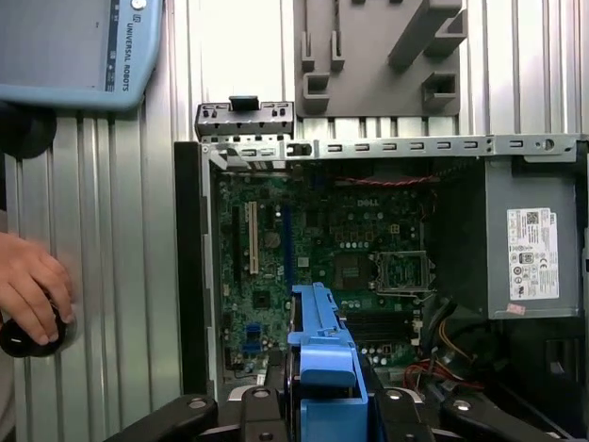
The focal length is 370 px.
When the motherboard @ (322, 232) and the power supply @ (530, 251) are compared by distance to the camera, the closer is the power supply.
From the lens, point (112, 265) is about 46.7 centimetres away.
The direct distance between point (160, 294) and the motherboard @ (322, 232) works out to 21.8 centimetres.
